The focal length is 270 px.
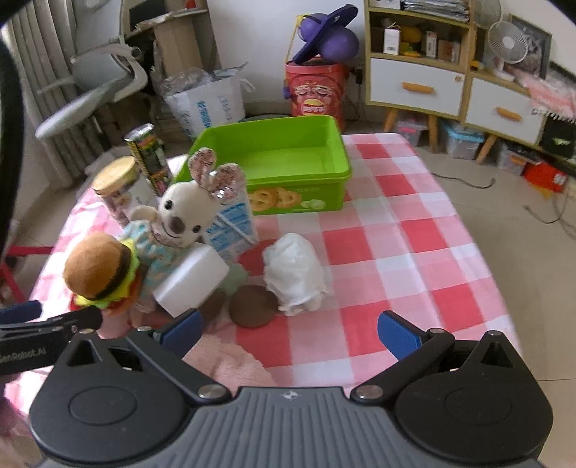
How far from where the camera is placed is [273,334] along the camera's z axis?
0.260 metres

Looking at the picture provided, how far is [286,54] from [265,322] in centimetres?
128.5

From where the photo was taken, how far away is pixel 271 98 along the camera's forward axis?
4.124 ft

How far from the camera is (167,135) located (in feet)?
4.157

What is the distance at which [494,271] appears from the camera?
60.4 cm

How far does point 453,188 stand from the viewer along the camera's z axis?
32.79 inches

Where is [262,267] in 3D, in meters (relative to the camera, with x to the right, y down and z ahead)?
(-0.032, 0.021, 0.316)

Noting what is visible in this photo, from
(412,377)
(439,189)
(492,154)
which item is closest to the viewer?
(412,377)

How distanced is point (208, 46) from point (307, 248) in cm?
147.2

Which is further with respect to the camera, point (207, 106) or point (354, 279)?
point (207, 106)

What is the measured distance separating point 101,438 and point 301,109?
1.195m

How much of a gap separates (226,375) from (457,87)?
3.545ft

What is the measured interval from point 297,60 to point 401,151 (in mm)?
728

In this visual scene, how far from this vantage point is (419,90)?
2.512ft

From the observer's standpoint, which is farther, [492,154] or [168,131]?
[168,131]

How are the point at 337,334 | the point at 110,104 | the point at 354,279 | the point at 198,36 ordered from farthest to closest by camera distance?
the point at 110,104, the point at 198,36, the point at 354,279, the point at 337,334

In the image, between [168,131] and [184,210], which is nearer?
[184,210]

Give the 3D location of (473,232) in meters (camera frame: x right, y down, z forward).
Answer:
(0.577, -0.055, 0.701)

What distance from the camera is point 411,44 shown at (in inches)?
28.88

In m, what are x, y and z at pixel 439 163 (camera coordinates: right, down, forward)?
(0.612, -0.355, 0.932)

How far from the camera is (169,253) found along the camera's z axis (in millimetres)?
231

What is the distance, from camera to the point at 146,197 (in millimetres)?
369

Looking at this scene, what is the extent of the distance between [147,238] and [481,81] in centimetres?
109.6
